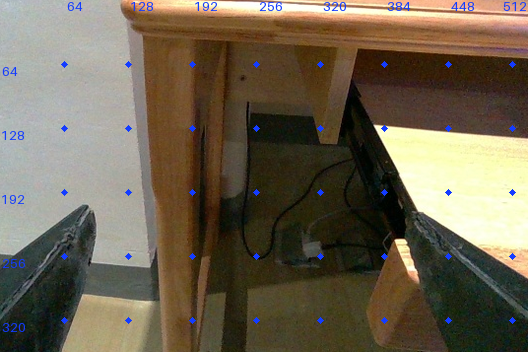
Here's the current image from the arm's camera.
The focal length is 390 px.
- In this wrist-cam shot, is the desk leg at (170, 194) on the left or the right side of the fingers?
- left
